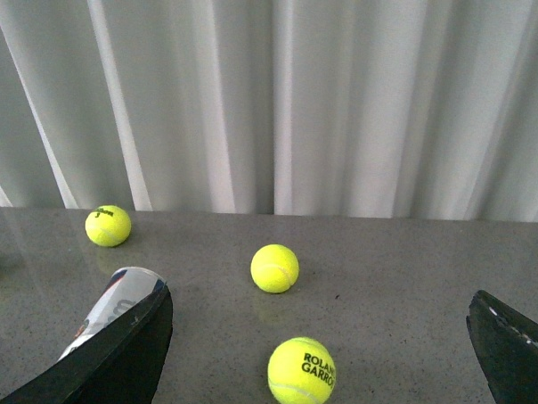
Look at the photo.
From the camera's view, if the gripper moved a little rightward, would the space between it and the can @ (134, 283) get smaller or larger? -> larger
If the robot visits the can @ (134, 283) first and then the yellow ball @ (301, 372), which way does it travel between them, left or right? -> right
